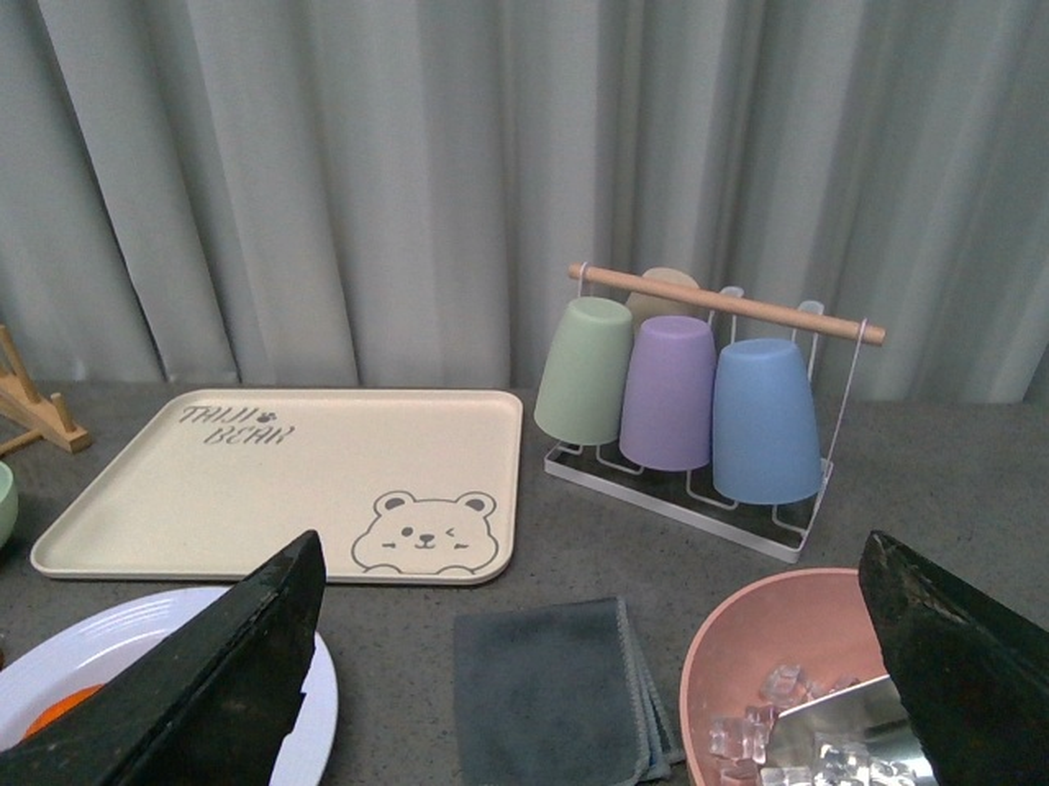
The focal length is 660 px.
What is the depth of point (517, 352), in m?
0.754
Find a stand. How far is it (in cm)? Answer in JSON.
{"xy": [669, 505], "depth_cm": 55.3}
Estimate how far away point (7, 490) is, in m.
0.512
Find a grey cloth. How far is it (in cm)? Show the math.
Location: (558, 690)
Endpoints: (454, 711), (654, 687)
Apparent size = √((654 − 454)² + (711 − 687)²) = 201 px
Physical size ≈ 12.4 cm
Depth = focal length × physical size ÷ apparent size = 660 × 12.4 ÷ 201 = 40.7 cm
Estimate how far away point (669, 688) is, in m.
0.411
